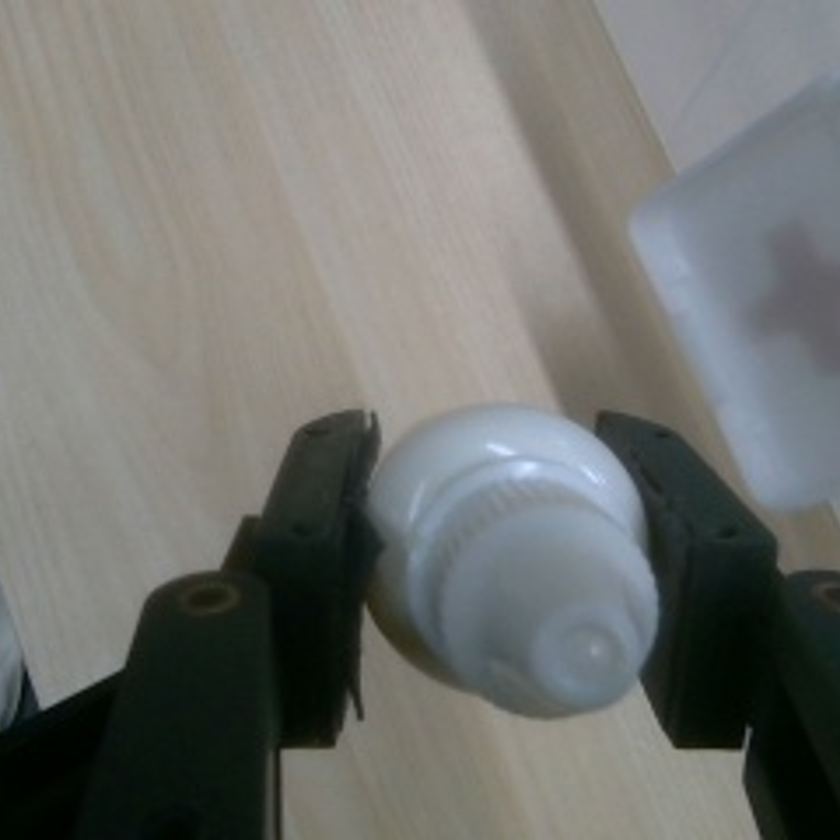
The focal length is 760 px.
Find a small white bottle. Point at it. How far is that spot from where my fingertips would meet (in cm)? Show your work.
Where the fingertips would meet: at (468, 464), depth: about 11.2 cm
Small white bottle: at (516, 586), depth: about 7.1 cm
Forward = object depth - fingertip depth = 7.1 - 11.2 = -4.1 cm
Right of the fingertips: about 0.1 cm
Down from the fingertips: about 0.9 cm
Distance = sqrt(forward^2 + right^2 + down^2) = sqrt((-4.1)^2 + 0.1^2 + 0.9^2) = 4.2 cm
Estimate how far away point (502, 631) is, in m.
0.071
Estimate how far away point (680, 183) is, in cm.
15.0
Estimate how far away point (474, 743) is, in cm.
19.7
